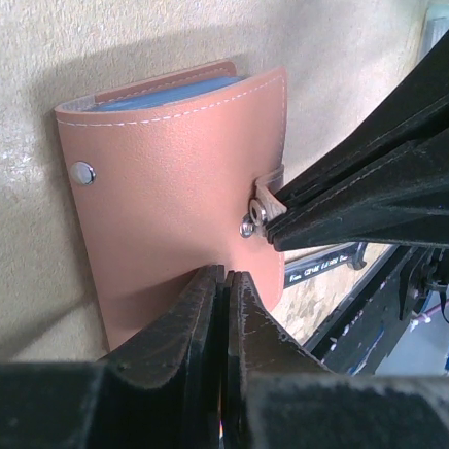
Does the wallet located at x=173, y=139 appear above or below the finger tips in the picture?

above

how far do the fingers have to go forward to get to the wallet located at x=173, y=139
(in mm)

10

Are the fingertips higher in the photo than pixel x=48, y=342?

yes

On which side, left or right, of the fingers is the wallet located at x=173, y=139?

left

